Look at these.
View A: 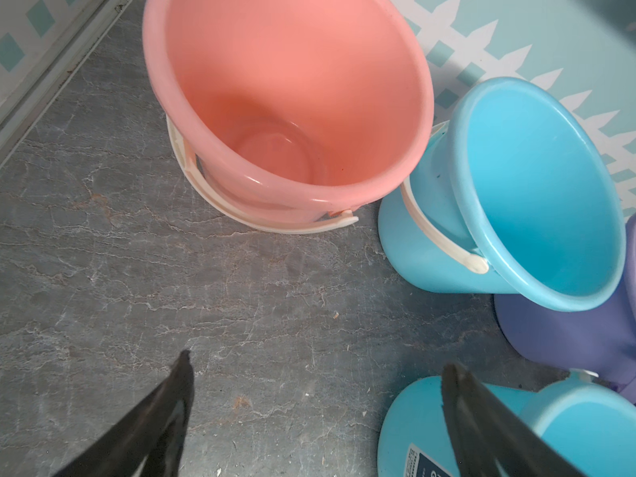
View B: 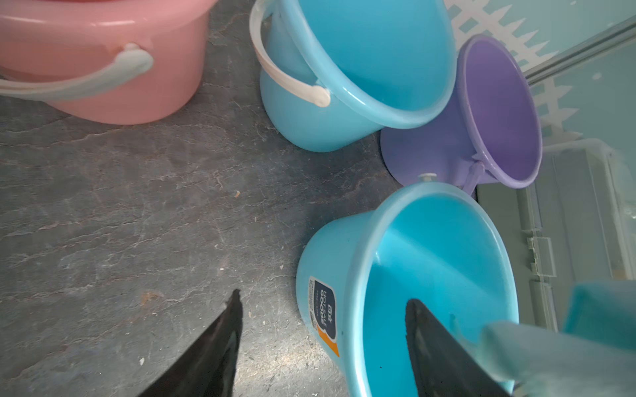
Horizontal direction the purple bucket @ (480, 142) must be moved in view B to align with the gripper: left.
